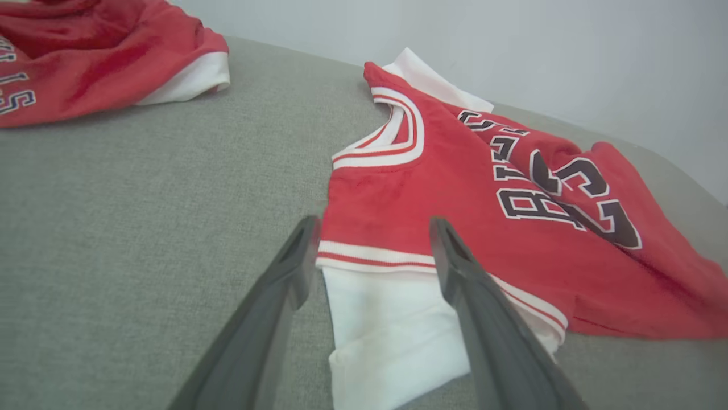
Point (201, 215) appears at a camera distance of 16.8 centimetres.
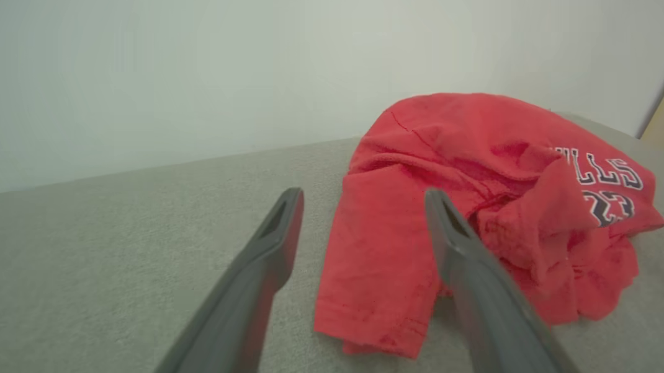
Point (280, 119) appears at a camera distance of 57.5 centimetres.
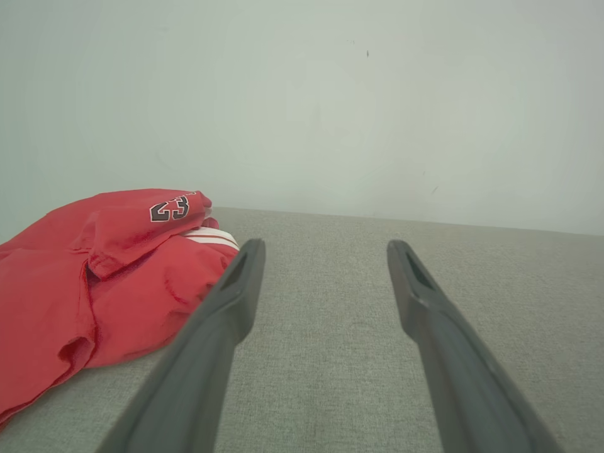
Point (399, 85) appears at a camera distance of 57.3 centimetres.
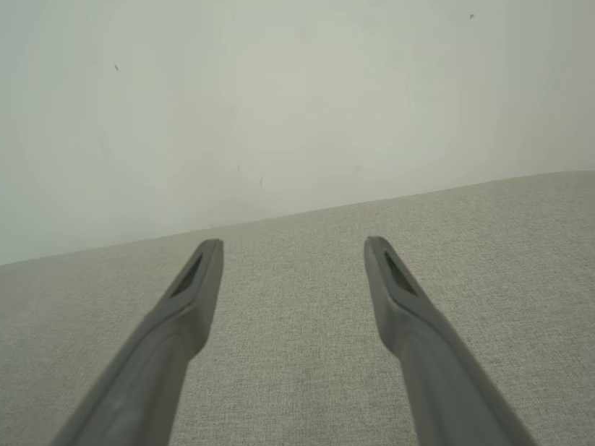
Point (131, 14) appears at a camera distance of 57.2 centimetres.
